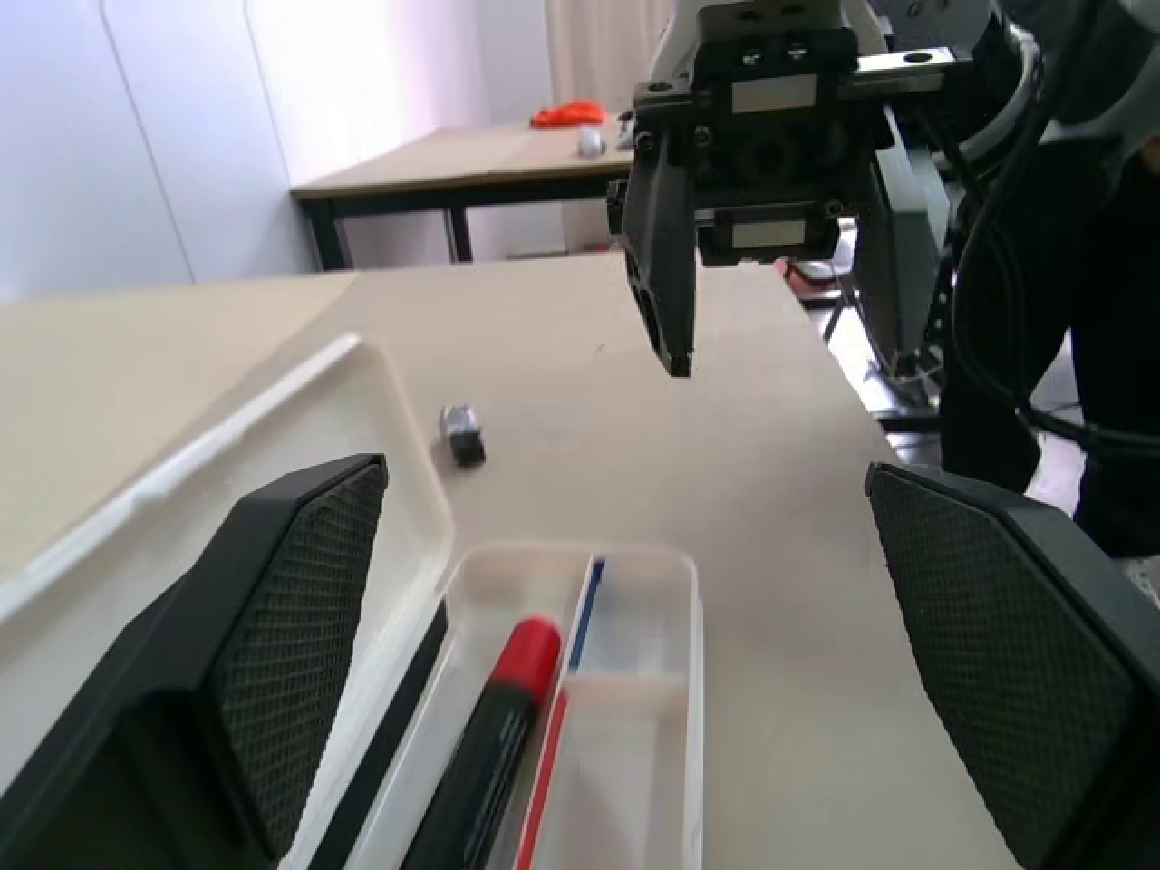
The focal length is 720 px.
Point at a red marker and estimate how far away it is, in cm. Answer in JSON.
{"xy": [464, 811], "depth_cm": 17.5}
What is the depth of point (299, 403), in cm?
19.8
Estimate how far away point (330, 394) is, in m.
0.215
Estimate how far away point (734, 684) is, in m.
0.220
